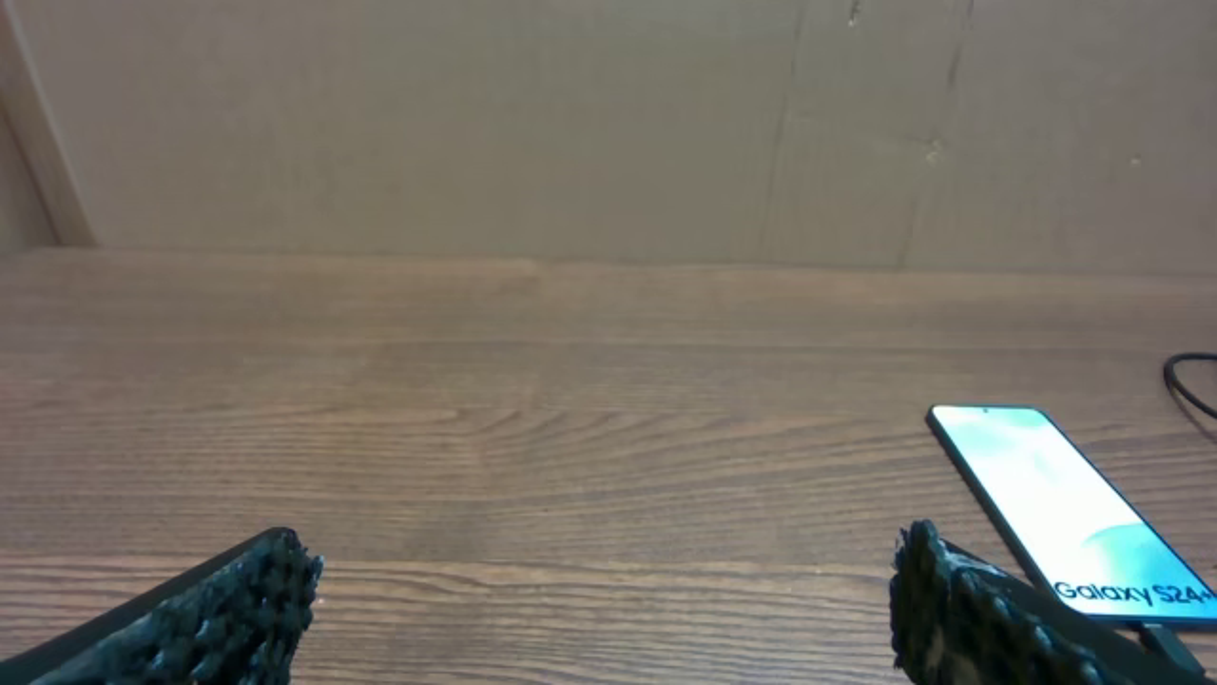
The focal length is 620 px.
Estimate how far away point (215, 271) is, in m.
0.585
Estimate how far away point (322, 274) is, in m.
0.582
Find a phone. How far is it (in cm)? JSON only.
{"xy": [1092, 552], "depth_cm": 30.3}
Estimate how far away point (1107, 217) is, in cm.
60.6
